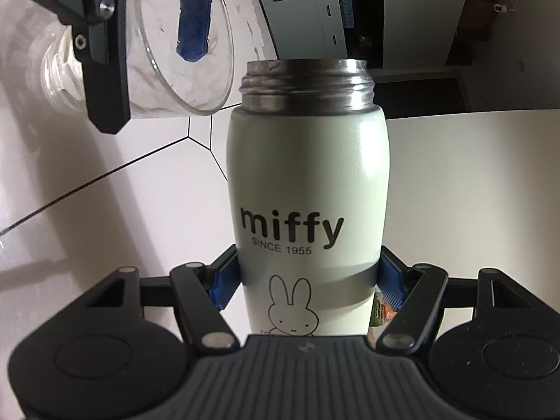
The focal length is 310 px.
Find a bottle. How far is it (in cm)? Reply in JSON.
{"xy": [307, 144], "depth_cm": 7.9}
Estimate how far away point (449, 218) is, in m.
1.31
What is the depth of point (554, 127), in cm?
129.4
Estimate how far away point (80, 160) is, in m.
0.15
